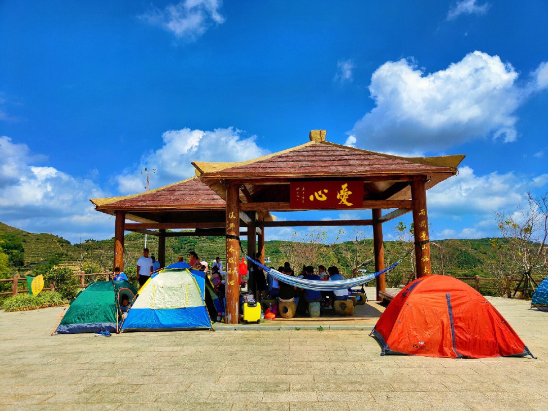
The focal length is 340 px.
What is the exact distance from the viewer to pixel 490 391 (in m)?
3.97

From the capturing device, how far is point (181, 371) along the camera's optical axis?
486 cm

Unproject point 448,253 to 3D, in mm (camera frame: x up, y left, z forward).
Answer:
(-3790, -13848, 27172)

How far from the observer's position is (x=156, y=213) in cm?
1385

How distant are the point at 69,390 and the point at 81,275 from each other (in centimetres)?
1218

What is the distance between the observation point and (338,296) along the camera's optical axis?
8828 millimetres

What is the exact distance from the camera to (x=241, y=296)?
8.73 metres

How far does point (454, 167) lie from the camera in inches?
301

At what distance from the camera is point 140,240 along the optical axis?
42688 millimetres

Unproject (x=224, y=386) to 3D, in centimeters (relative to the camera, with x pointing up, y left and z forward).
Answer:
(-224, 61, 422)

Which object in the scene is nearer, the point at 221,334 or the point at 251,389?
the point at 251,389

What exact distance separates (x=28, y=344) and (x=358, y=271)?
536 inches

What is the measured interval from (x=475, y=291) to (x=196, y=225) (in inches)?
365

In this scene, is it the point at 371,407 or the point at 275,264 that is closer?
the point at 371,407

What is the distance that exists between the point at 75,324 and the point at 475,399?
7.57m

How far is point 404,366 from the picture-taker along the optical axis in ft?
16.3

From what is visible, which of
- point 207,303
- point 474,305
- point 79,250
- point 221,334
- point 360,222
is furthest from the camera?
point 79,250

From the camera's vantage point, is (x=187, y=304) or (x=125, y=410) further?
(x=187, y=304)

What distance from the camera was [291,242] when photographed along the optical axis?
30172 millimetres

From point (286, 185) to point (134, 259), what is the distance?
2484 centimetres

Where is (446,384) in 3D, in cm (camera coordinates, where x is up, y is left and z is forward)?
(-220, -212, 420)

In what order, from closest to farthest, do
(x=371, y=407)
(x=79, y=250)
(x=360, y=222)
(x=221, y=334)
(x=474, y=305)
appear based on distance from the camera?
(x=371, y=407)
(x=474, y=305)
(x=221, y=334)
(x=360, y=222)
(x=79, y=250)

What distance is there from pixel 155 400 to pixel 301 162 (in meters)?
5.97
